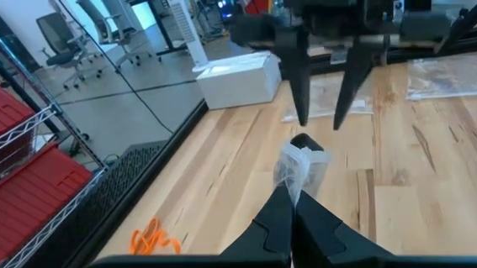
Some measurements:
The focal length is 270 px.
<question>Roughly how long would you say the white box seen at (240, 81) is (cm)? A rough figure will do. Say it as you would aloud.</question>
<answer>eighteen centimetres</answer>
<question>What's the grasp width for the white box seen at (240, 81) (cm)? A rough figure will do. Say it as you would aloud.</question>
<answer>eleven centimetres</answer>
